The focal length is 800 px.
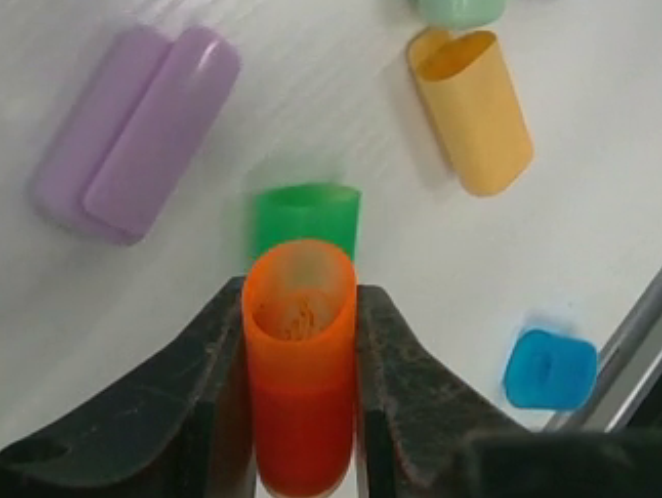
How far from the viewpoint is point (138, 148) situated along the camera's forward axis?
0.15 metres

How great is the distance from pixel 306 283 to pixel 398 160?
0.10m

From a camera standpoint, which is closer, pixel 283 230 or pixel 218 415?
pixel 218 415

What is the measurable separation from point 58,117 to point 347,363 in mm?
85

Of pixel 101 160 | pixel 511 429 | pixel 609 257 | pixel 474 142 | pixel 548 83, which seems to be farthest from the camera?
pixel 609 257

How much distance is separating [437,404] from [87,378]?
109 mm

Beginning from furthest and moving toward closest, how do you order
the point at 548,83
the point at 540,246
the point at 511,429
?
1. the point at 540,246
2. the point at 548,83
3. the point at 511,429

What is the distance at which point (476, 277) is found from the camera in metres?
0.24

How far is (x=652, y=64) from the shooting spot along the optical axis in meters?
0.27

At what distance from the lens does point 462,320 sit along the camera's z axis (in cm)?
24.6

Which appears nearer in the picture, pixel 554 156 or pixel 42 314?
pixel 42 314

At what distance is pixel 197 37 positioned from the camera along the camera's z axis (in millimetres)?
150

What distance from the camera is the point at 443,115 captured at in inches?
7.93

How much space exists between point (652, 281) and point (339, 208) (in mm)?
186

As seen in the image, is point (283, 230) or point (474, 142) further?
point (474, 142)

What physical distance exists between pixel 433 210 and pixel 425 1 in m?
0.06

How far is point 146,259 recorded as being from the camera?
0.573 feet

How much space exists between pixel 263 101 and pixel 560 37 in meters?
0.10

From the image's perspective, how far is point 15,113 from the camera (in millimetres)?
148

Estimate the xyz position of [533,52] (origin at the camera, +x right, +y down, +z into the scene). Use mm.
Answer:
(59, -57, 230)

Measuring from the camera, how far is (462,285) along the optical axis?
9.50 inches

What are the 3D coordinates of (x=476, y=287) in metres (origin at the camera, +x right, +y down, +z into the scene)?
(0.044, 0.012, 0.246)

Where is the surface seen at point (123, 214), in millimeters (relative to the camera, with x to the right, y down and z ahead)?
(-39, -7, 152)
